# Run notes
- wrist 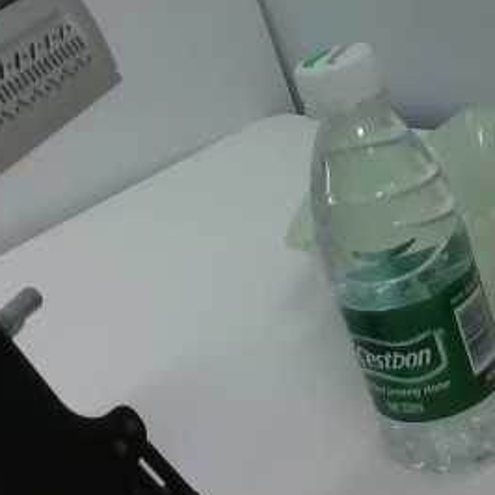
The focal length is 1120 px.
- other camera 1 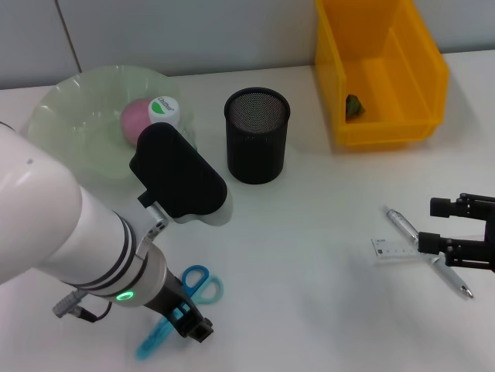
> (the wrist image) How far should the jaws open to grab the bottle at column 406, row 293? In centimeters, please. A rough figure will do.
6 cm.
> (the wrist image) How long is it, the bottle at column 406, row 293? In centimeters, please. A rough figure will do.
18 cm.
